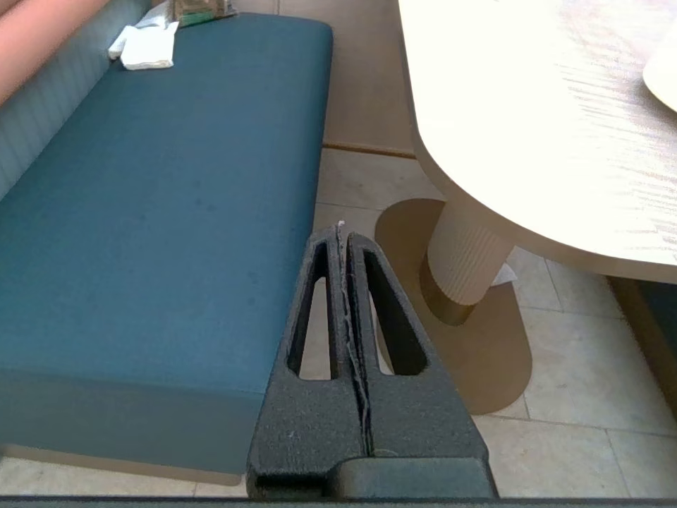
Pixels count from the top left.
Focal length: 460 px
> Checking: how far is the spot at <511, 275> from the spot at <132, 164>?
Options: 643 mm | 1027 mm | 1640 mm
1027 mm
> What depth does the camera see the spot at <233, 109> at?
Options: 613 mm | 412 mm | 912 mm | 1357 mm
912 mm
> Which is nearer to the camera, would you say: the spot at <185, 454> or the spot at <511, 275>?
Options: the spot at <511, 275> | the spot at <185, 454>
the spot at <185, 454>
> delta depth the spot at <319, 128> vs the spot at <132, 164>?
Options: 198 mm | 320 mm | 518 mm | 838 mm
198 mm
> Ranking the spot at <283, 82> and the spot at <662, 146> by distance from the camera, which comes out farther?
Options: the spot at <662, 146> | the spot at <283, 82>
the spot at <283, 82>
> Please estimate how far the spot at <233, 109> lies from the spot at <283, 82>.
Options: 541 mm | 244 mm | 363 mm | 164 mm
164 mm
